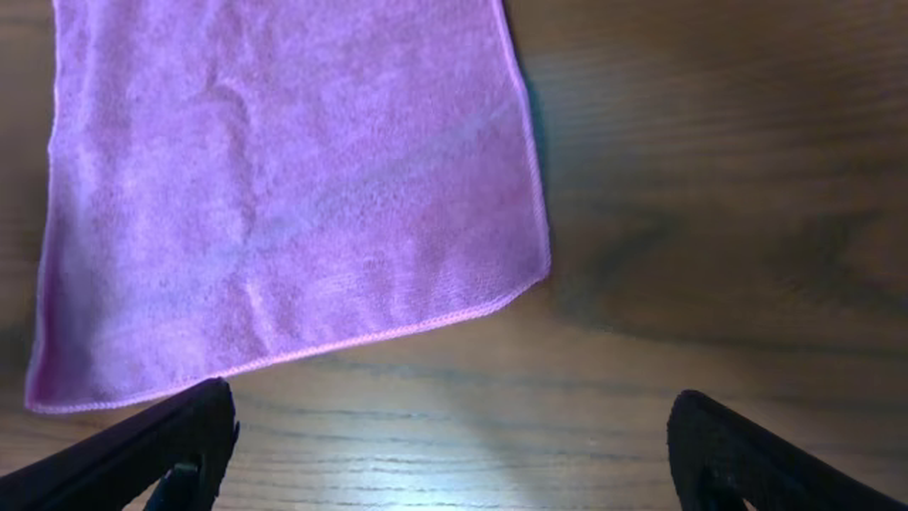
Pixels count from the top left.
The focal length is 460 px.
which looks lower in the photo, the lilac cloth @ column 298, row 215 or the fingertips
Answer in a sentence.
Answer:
In the photo, the fingertips appear lower than the lilac cloth @ column 298, row 215.
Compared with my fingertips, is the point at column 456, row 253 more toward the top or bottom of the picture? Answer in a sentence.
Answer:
The point at column 456, row 253 is nearer the top of the picture than the fingertips.
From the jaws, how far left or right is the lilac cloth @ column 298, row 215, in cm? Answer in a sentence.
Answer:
Measured sideways from the fingers, the position of the lilac cloth @ column 298, row 215 is 7.9 cm left.
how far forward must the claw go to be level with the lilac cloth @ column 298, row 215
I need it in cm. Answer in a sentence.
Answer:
Depth-wise, along the approach, the lilac cloth @ column 298, row 215 lies in front of the fingers by 15.3 cm.
